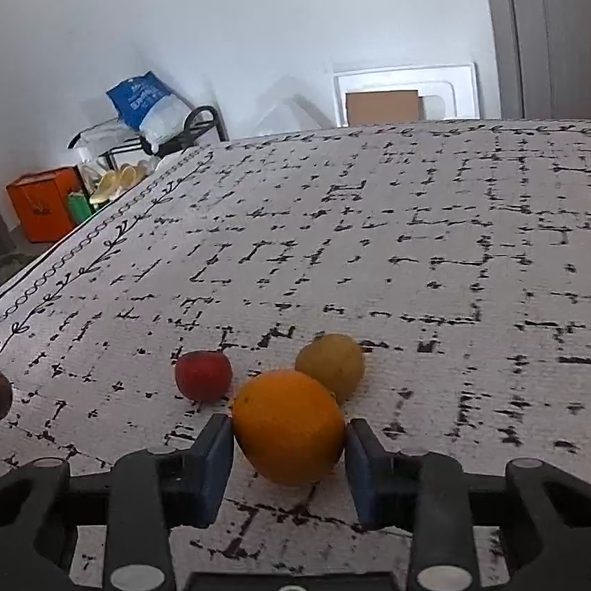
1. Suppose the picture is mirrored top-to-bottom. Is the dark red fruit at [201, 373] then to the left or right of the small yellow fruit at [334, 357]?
left
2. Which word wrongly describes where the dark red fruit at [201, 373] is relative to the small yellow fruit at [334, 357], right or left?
right
